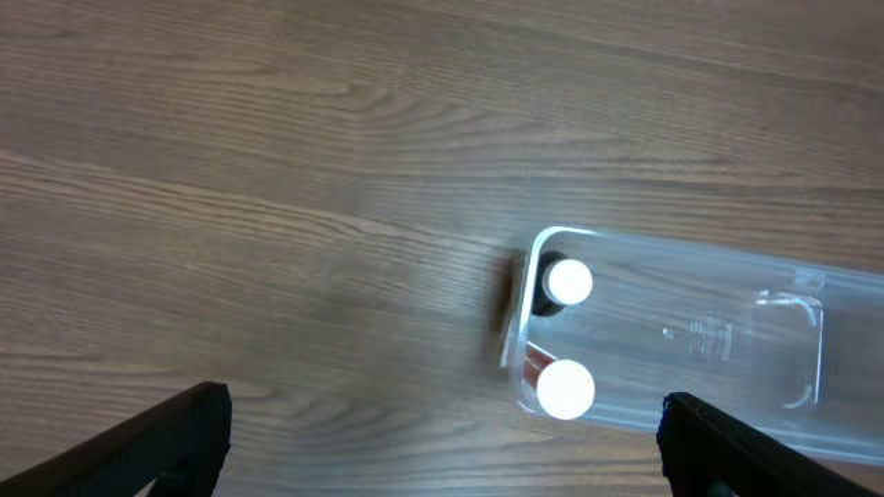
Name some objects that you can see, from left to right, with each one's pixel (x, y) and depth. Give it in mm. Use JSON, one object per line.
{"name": "bottle with white cap", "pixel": [562, 282], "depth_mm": 293}
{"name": "clear plastic bin", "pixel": [793, 351], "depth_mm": 415}

